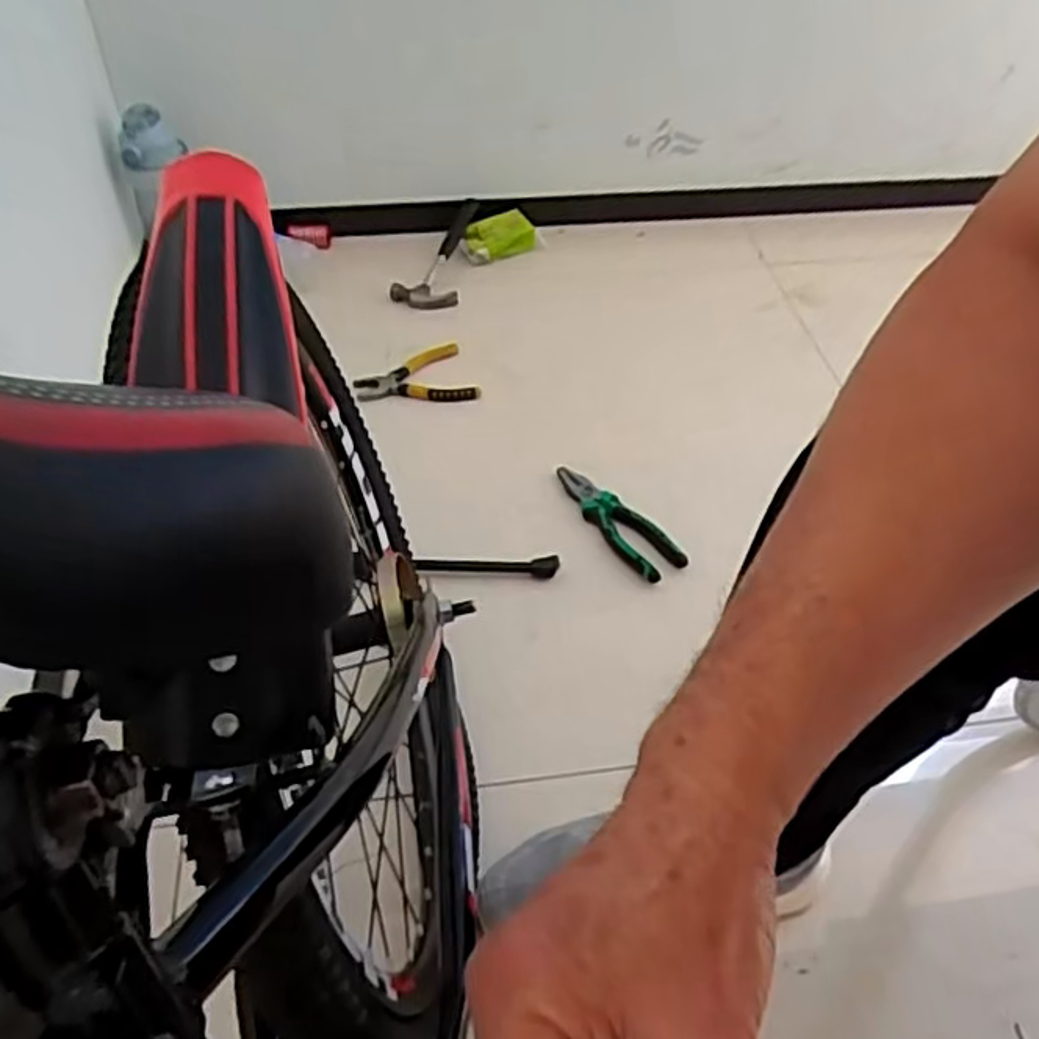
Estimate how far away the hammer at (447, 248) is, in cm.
134.3
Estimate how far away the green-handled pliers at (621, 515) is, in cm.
101.8
